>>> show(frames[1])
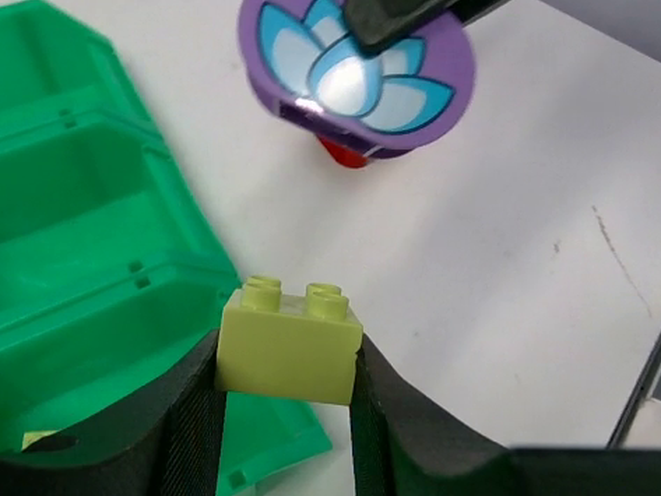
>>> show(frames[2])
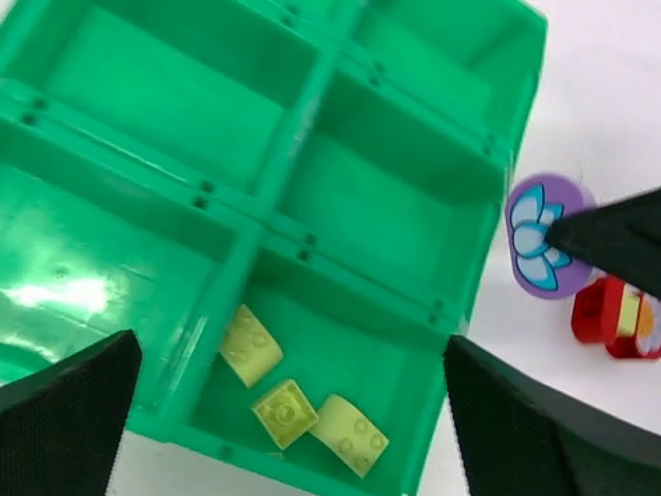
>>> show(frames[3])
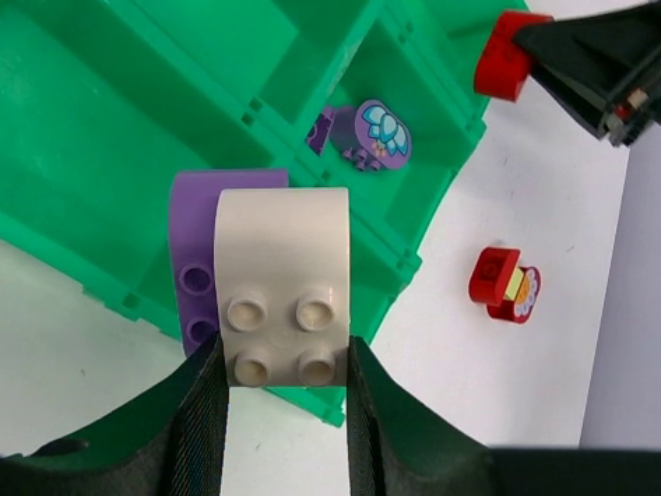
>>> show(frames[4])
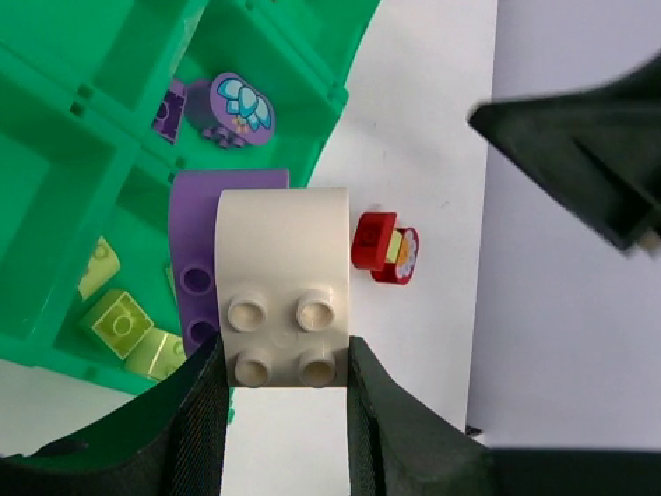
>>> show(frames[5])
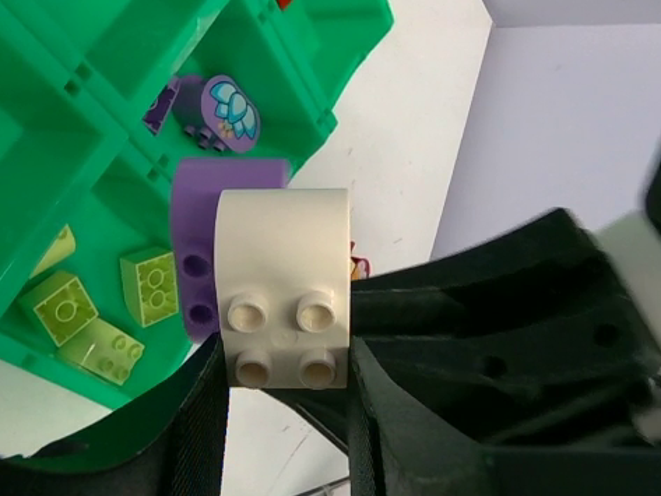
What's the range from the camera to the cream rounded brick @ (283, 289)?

Looks like 0.124 metres.

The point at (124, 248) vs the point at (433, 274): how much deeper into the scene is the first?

Around 0.188 metres, I think.

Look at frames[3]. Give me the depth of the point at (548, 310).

The camera is 0.667 metres from the point at (548, 310).

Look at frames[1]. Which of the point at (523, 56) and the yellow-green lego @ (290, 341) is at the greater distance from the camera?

The point at (523, 56) is more distant.

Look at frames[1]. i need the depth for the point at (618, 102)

The point at (618, 102) sits about 0.513 metres away.

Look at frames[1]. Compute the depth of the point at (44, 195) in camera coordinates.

Depth: 0.354 metres.

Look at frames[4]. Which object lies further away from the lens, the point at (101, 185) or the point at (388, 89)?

The point at (388, 89) is deeper.

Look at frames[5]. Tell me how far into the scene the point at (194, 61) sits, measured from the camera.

It's 0.386 metres away.

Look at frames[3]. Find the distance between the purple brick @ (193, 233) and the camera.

0.136 metres or so.

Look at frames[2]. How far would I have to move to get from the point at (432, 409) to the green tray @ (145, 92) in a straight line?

They're about 0.279 metres apart.

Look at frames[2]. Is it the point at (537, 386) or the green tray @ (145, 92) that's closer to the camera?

The point at (537, 386) is in front.

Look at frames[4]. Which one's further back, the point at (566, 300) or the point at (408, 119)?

The point at (566, 300), by depth.

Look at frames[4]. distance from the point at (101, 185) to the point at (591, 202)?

Roughly 0.227 metres in a straight line.

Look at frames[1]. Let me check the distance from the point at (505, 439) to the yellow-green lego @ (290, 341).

It's about 0.267 metres.

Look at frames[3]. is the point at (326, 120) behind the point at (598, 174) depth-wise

no

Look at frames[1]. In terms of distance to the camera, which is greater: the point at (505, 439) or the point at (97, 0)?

The point at (97, 0) is further.

